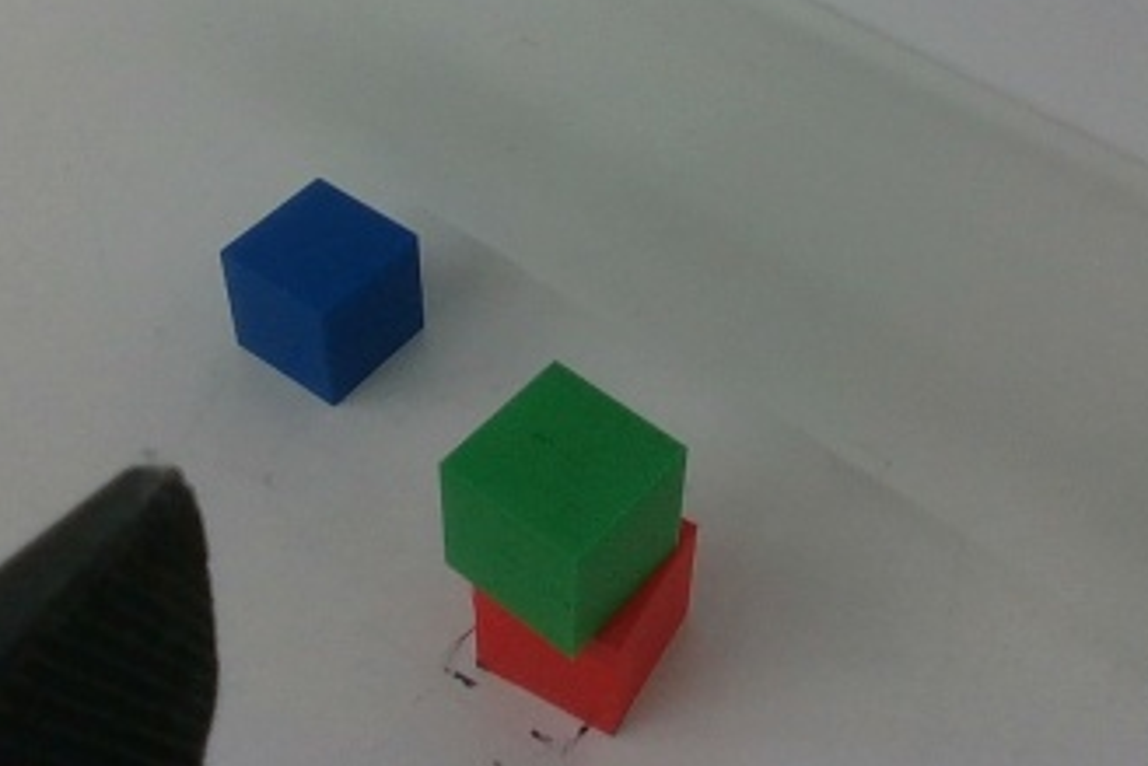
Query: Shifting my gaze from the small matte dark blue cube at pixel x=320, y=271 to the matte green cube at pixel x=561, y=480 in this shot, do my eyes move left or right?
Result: right
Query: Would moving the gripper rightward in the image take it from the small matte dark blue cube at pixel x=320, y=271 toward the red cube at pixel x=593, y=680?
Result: yes
